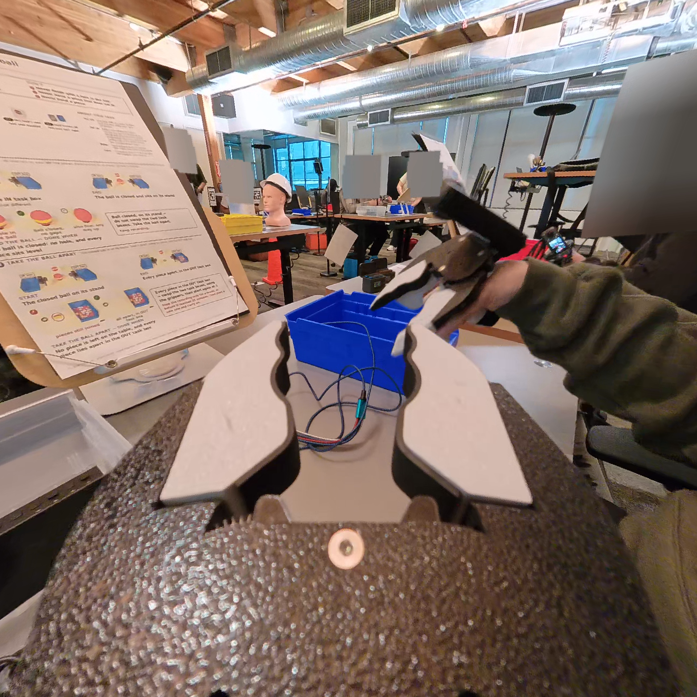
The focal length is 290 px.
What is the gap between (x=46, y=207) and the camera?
38.0 centimetres

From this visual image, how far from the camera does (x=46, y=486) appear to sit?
13.45 inches

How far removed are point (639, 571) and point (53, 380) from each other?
0.63 metres

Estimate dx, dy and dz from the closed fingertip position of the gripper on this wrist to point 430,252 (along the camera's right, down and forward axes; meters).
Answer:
(0.103, -0.109, 0.222)

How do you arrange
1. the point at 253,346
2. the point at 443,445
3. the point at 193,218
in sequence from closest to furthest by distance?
the point at 443,445
the point at 253,346
the point at 193,218

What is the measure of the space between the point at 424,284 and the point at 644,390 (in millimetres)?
252

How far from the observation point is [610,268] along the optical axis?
0.967 feet

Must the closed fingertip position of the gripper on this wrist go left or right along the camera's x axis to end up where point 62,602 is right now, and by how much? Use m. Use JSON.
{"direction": "left", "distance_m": 0.045}

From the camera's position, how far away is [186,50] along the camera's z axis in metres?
5.00

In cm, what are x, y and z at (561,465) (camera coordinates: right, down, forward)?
(4.8, 2.7, 6.6)

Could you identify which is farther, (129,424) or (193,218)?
(193,218)

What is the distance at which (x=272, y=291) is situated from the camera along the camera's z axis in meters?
3.44

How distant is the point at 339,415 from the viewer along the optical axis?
46.1cm

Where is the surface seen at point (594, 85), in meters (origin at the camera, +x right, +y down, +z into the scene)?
(4.015, -4.300, 4.774)

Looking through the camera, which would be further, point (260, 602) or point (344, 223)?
point (344, 223)

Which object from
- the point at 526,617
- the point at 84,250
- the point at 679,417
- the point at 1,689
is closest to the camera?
the point at 526,617

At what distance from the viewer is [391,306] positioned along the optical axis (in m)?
0.67

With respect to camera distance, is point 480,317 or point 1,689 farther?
point 480,317

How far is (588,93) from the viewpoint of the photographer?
16.122ft

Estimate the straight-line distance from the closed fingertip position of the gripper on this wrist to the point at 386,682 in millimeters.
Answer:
119

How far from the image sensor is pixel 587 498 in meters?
0.06

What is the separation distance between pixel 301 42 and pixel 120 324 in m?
4.97

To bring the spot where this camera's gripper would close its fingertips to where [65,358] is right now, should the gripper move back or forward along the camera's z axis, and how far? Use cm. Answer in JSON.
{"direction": "forward", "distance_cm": 21.4}

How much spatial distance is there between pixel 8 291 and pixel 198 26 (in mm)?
6512

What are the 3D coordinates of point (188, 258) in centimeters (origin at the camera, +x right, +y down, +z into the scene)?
(-27.4, -15.4, 50.0)

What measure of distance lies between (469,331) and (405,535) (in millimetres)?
763

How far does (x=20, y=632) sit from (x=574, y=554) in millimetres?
389
